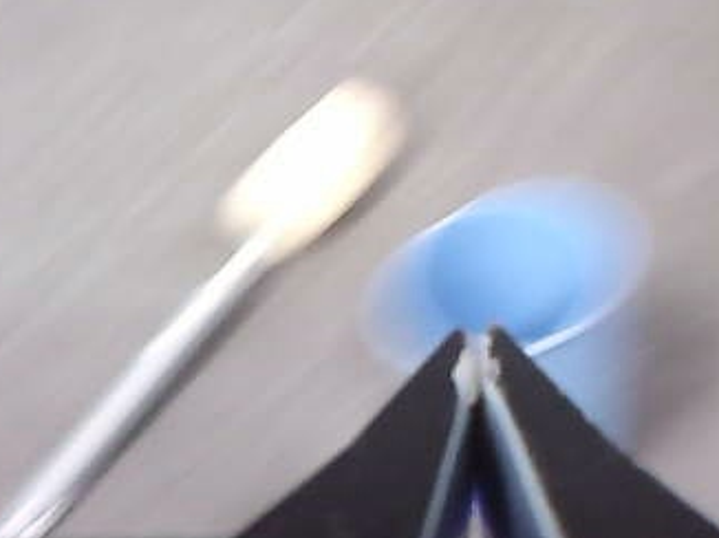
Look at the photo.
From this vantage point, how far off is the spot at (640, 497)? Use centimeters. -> 8.0 centimeters or so.
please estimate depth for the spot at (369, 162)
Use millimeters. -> I'd estimate 566 millimeters.
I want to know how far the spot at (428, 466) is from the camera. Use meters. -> 0.088 meters or so.
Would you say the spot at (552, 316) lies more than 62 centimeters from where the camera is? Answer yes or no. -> no
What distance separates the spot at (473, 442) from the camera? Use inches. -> Estimated at 4.3 inches.
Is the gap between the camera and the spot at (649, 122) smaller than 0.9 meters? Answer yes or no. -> yes
